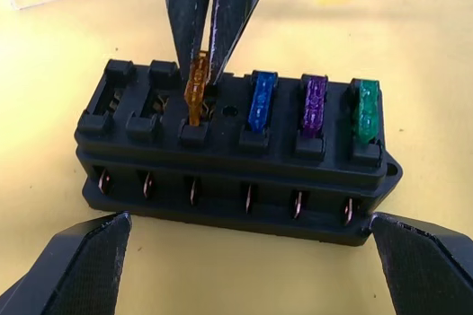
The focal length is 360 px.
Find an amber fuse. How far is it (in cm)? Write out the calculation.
Position in the image: (197, 89)
Edges: (190, 125), (202, 49)
Size in pixels = √((202 − 190)² + (125 − 49)²) = 77 px
Real size ≈ 2.3 cm
Depth = focal length × real size / size in pixels = 360 × 2.3 / 77 = 10.8 cm
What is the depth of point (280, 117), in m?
0.109
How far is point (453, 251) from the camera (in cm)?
6.9
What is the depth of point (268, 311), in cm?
10.6
